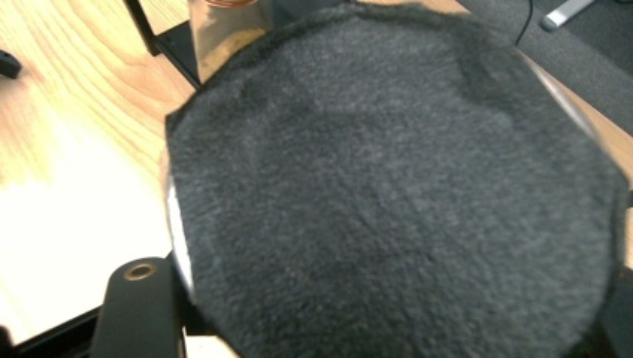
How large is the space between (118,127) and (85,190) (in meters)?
0.061

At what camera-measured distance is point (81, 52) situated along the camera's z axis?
12.18 inches

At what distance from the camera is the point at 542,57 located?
139.0 centimetres

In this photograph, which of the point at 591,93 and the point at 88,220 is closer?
the point at 88,220

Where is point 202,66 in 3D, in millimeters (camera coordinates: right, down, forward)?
(-94, -93, 267)

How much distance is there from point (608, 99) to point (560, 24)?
16.66 inches

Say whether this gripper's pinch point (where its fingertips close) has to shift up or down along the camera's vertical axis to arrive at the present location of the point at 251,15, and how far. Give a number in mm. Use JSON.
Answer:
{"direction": "up", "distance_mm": 119}

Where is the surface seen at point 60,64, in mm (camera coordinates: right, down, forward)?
(-239, -107, 301)

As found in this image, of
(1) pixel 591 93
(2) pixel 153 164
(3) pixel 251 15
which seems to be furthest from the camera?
(1) pixel 591 93

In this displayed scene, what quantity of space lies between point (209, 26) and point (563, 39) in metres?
1.786

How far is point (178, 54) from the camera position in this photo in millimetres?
312

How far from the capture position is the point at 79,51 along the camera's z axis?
310mm

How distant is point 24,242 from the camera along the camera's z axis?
24.0 centimetres

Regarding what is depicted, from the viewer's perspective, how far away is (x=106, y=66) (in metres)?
0.308

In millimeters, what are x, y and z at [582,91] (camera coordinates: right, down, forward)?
(1109, -363, 1338)

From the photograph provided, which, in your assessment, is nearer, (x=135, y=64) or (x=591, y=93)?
(x=135, y=64)

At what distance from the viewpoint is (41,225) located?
24.6 centimetres

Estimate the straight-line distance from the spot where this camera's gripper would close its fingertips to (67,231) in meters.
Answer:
0.242

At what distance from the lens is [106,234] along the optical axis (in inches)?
9.83

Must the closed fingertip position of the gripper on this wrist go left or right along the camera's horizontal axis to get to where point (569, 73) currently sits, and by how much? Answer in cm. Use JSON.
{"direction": "right", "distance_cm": 107.0}

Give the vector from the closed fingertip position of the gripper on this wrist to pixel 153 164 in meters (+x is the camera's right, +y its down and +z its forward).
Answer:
(-0.148, -0.019, 0.165)

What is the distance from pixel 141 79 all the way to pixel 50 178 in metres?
0.116

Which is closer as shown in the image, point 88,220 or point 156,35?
point 88,220

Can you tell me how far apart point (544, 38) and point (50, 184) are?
1827mm

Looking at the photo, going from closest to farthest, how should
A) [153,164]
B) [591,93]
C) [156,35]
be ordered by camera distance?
1. [153,164]
2. [156,35]
3. [591,93]

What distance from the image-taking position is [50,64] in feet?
0.981
